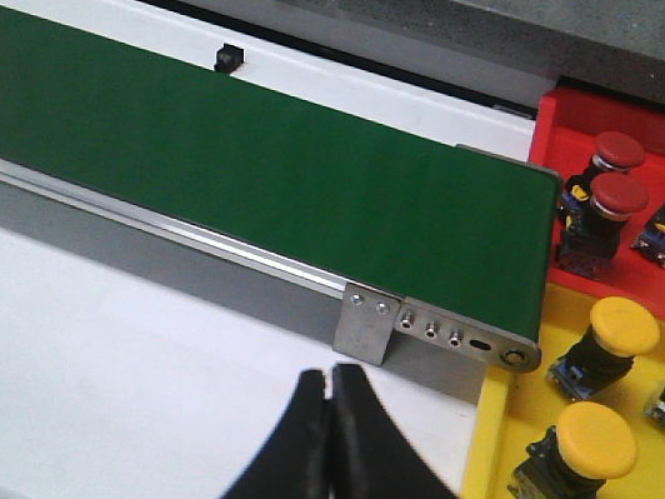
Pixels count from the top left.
Between point (276,442) and point (205,246), which is at greater depth? Format: JSON
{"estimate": "point (205,246)"}
What's the camera's distance to point (574,394) in millimetres? Format: JSON
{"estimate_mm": 380}
hey which is further back, point (173,30) or point (11,224)
Format: JSON
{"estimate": "point (173,30)"}
Check whether the distance from the camera to point (253,51) exceeds 1000mm. Format: JSON
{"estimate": false}
From this vantage point, how far off is point (250,418) in millimetres? Format: JSON
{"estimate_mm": 363}
